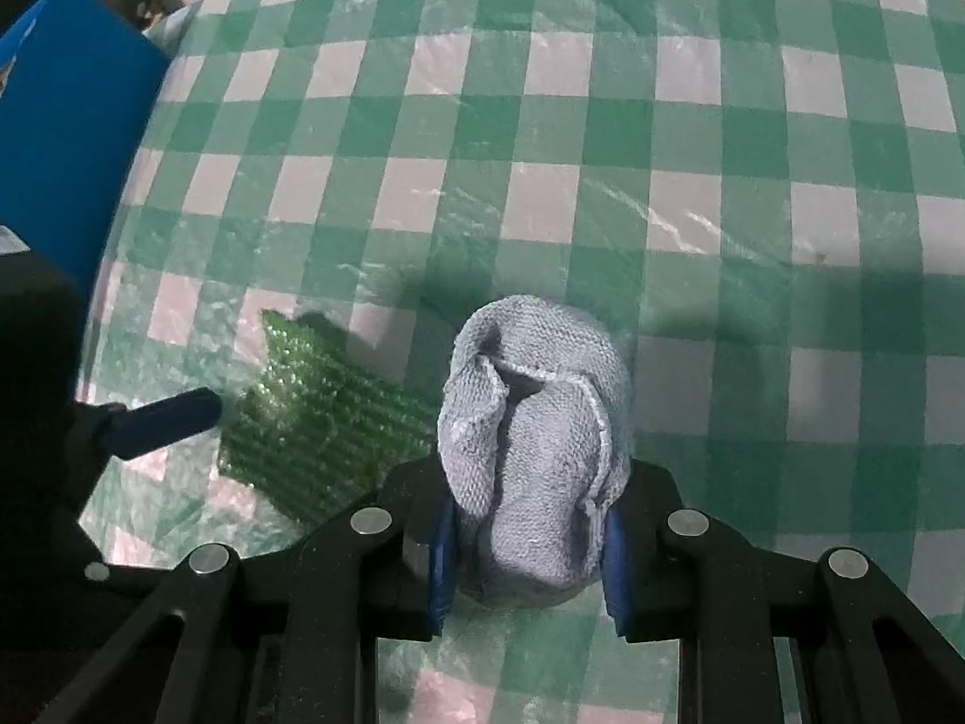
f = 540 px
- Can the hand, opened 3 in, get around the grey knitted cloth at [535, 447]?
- Yes.
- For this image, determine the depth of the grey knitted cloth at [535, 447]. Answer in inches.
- ~3.6 in.
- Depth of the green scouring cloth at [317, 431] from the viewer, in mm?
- ~199 mm.
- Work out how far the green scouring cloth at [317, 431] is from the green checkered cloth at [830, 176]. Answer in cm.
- ~23.8 cm.
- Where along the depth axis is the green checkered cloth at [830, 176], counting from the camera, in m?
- ~0.200 m.
